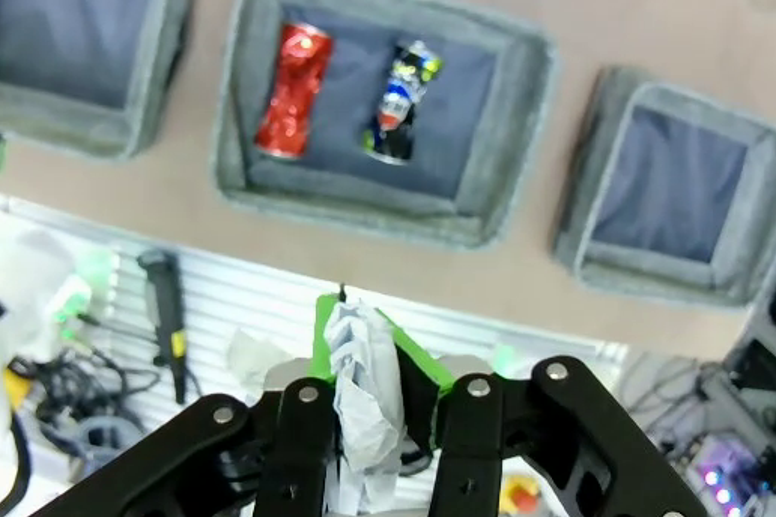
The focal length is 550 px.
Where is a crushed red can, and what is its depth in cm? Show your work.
Location: (306, 45)
Opposite edges: (278, 157), (311, 26)
Span in the image = √((311 − 278)² + (157 − 26)²) = 135 px
True span ≈ 12.4 cm
Distance from the camera = focal length × true span / span in the image = 550 × 12.4 / 135 = 50.5 cm
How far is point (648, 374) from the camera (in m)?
1.644
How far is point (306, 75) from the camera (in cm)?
50.3
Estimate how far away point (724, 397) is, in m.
1.406
